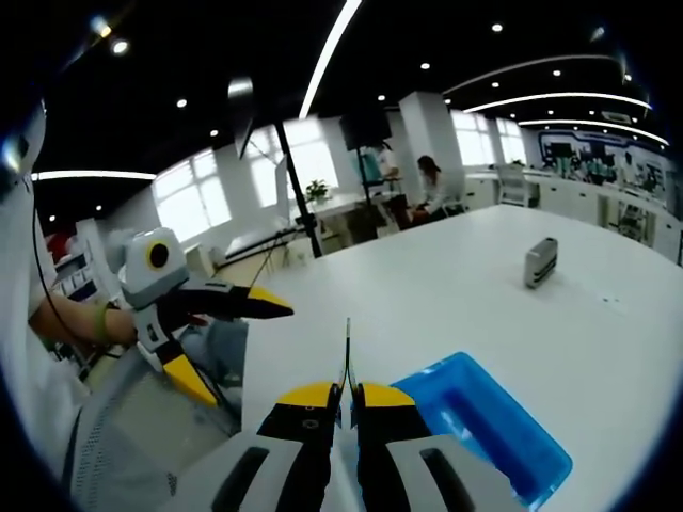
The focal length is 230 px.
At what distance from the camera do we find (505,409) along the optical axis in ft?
0.407

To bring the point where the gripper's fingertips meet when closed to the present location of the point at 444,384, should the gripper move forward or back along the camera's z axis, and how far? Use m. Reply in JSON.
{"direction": "forward", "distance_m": 0.066}

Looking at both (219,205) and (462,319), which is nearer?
(462,319)

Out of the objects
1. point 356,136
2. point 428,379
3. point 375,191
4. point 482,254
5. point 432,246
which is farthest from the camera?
point 375,191

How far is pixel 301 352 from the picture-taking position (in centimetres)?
32.9

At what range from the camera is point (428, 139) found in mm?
3096

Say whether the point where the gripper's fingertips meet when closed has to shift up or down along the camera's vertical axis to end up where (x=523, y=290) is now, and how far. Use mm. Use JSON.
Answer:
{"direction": "up", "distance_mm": 31}

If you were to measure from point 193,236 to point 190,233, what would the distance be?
96mm

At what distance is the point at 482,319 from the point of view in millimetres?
287

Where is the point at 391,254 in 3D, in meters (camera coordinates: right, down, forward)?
(0.128, -0.053, 0.611)

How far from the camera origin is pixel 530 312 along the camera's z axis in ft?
0.848

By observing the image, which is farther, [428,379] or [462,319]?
[462,319]

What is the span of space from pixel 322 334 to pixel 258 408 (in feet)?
0.525

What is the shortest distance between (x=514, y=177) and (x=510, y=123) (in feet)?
14.738

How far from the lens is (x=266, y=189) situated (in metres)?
3.722

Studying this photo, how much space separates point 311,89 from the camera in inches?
89.81

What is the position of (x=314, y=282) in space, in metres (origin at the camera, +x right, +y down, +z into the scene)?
(-0.076, 0.021, 0.564)

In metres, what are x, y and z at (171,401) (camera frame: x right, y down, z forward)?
(-0.195, 0.144, 0.166)

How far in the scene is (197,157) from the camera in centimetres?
312.1

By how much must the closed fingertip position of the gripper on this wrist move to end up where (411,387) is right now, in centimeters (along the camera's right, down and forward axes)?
(5.7, 4.3, 5.6)

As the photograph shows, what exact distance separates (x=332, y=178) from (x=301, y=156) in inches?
28.90

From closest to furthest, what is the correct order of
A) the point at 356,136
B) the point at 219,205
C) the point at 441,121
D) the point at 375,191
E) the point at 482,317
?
the point at 482,317, the point at 356,136, the point at 375,191, the point at 441,121, the point at 219,205

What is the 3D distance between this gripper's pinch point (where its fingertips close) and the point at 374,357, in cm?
17.2

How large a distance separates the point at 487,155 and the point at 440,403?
20.231 ft

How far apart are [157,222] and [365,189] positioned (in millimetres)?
4073

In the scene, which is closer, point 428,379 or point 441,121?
point 428,379

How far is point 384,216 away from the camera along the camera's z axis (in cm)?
235.9
